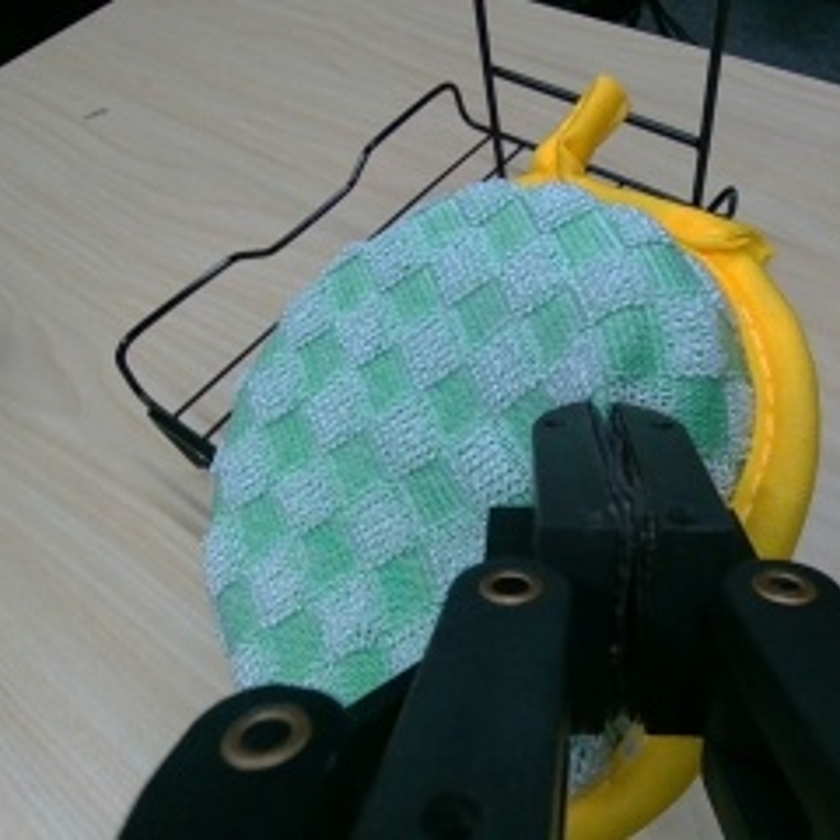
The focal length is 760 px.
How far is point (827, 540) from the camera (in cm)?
25.9
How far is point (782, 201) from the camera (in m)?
0.36
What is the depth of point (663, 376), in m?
0.12
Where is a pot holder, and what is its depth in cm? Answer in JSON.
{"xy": [558, 288], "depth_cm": 12.9}
